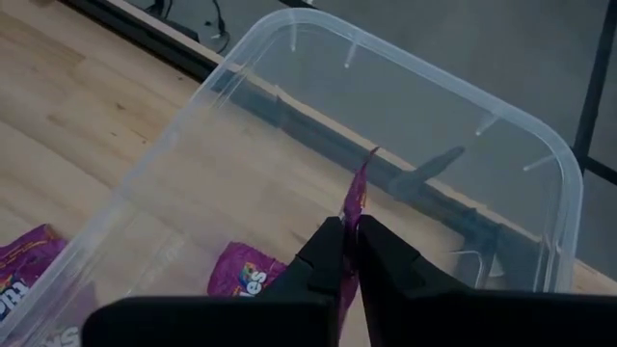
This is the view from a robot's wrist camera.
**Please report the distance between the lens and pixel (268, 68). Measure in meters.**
From the viewpoint of this photo, pixel (268, 68) is 0.17 m away.

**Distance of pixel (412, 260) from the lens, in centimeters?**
Relative to the camera, pixel (412, 260) sits at a depth of 7 cm.

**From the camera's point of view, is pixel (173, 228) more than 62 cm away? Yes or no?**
no

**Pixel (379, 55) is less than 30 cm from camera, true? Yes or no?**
yes

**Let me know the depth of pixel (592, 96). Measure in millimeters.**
The range from the camera to pixel (592, 96) is 1566 mm.

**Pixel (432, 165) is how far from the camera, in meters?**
Pixel (432, 165) has a depth from the camera of 0.30 m.

